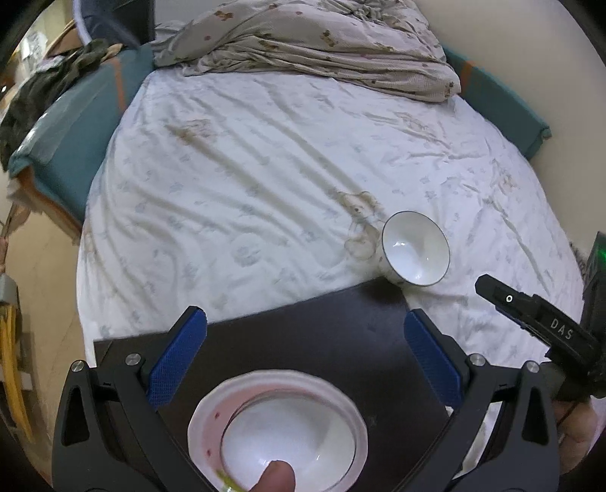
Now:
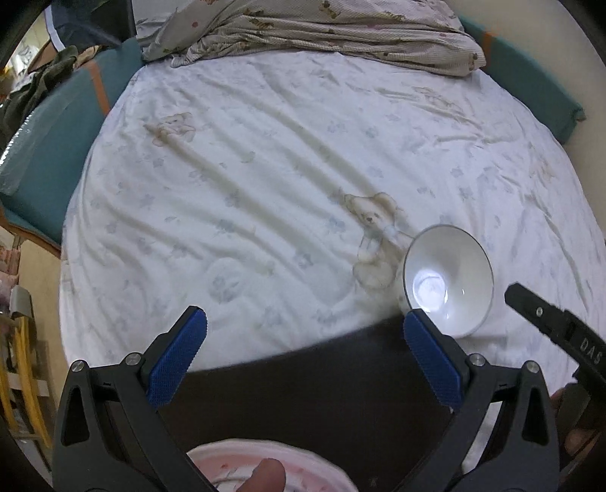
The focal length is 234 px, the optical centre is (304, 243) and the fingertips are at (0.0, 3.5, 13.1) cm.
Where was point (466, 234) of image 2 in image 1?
[426, 219]
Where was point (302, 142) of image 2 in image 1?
[305, 153]
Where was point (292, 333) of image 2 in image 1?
[302, 287]
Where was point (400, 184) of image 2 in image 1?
[379, 187]
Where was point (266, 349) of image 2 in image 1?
[281, 299]
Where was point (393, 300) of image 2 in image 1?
[374, 266]
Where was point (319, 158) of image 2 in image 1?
[319, 165]
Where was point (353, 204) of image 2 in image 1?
[344, 199]
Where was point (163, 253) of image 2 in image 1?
[193, 228]
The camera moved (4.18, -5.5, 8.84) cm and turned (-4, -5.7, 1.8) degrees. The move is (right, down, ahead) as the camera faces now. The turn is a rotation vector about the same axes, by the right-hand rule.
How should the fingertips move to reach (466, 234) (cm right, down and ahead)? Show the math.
Same point in image 1: (426, 219)
Lens distortion: too large to triangulate
Depth by eye: about 20.5 cm
Right of the camera: about 17.2 cm
Down from the camera: about -0.9 cm
From the fingertips = (right, down, depth) - fingertips = (17.2, -0.9, 20.5) - (0.0, 3.5, 13.1) = (17.2, -4.4, 7.4) cm
Between the fingers? no
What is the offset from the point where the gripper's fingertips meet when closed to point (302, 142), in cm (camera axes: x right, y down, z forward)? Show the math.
Same point in image 1: (305, 153)
Lens distortion: small
Without the rotation = (305, 153) rotated by (4, 5.7, -1.8) degrees = (326, 133)
Disparity in x = 326 - 302 = 24 px
Pixels from centre = 326 - 304 = 22 px
Depth = (focal length * move right - pixels from centre * move ahead) / disparity = (234 * 4.18 - 22 * 8.84) / 24 = (978.12 - 194.48) / 24 = 783.64 / 24 = 32.7 cm
Right of the camera: about -0.4 cm
Down from the camera: about -15.1 cm
From the fingertips = (right, down, depth) - fingertips = (-0.4, -15.1, 32.7) - (0.0, 3.5, 13.1) = (-0.4, -18.6, 19.6) cm
Between the fingers? no
